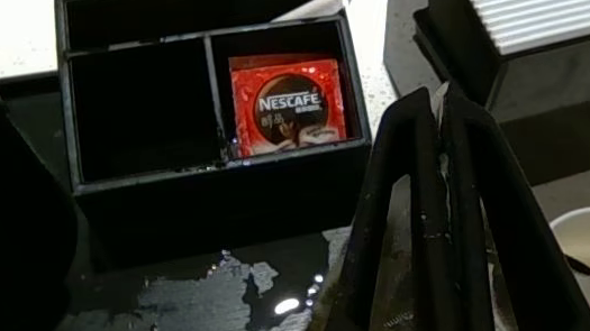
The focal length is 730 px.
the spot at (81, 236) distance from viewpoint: 44.3 centimeters
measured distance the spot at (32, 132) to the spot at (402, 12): 24.8 centimeters
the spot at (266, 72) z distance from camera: 43.9 centimeters
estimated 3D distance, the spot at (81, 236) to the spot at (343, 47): 18.8 centimeters
